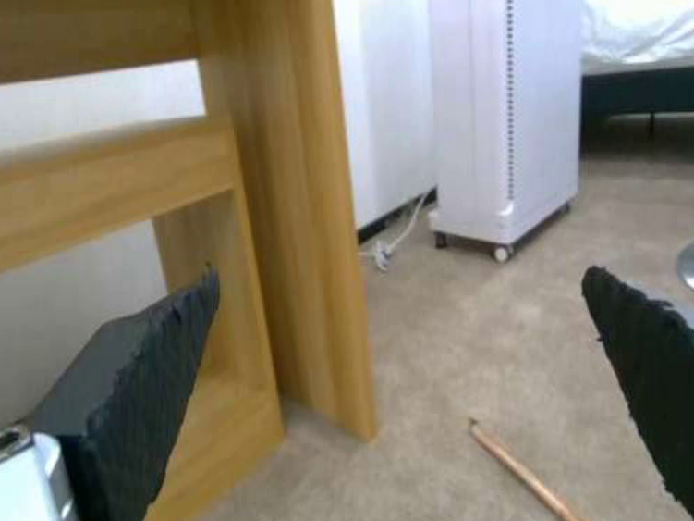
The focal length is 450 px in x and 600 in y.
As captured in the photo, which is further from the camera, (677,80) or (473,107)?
(677,80)

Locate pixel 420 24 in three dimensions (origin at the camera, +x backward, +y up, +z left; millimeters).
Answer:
(-1890, 736, -310)

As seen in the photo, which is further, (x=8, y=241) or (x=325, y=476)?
(x=325, y=476)

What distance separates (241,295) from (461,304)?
25.15 inches

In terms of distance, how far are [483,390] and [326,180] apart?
0.47 m

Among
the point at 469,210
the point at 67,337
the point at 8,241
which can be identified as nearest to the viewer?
the point at 8,241

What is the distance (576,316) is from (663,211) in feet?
2.48

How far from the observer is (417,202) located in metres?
2.01

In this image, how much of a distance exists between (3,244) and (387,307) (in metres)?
0.91

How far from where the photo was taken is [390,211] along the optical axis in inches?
74.16

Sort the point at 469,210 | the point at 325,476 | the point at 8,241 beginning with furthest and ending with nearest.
1. the point at 469,210
2. the point at 325,476
3. the point at 8,241

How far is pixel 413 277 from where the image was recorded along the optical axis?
142.4cm

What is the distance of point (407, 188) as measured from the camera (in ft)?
6.41

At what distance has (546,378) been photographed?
2.965 ft

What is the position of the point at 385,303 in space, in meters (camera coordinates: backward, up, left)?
(-1.308, -0.095, -0.114)

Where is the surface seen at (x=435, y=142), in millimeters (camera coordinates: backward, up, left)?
(-1474, 288, -292)

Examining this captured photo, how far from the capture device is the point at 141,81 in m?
1.11

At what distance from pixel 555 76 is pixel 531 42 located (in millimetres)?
185

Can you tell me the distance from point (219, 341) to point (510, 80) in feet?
3.05

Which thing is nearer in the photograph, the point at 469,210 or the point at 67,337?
the point at 67,337

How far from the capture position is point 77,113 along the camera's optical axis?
1.02 meters

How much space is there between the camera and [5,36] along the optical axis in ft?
2.28

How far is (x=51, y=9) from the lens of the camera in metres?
0.73
